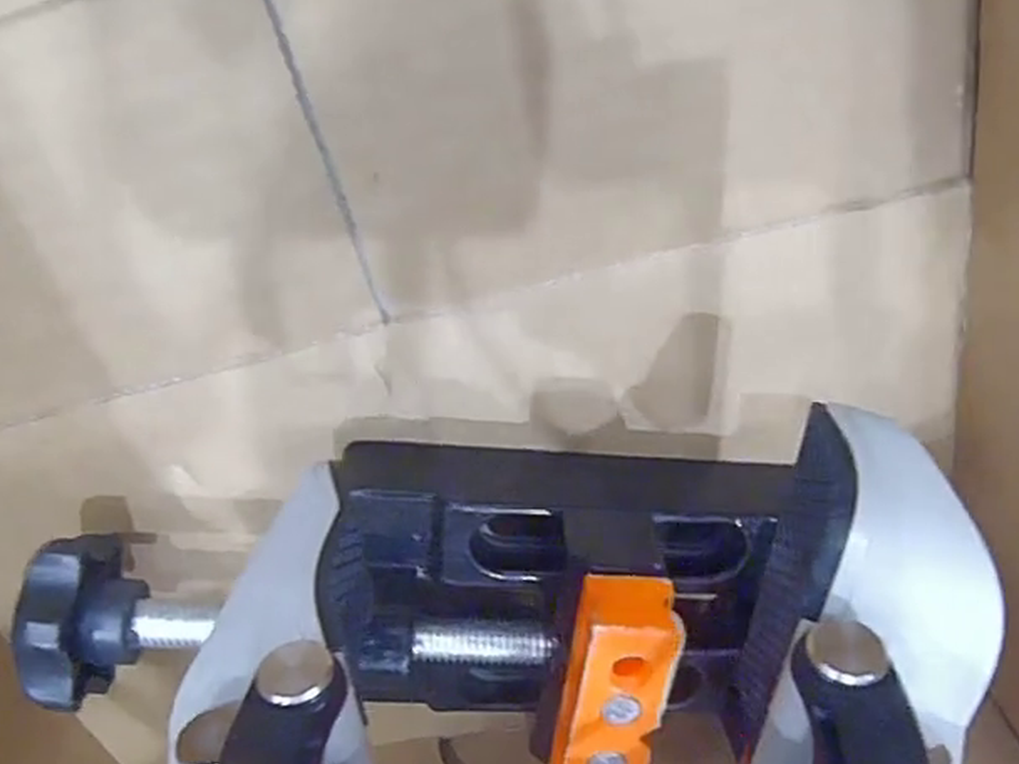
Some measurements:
Q1. In Hebrew reading order, which of the orange sliding block at pixel (624,645) or the black knob at pixel (74,615) would be read last?
A) the black knob
B) the orange sliding block
A1. A) the black knob

Q2. Which way do you tap the black knob at pixel (74,615), left or right in this view, to open the gap between it and the orange sliding block at pixel (624,645)?
A) left
B) right
A2. A) left

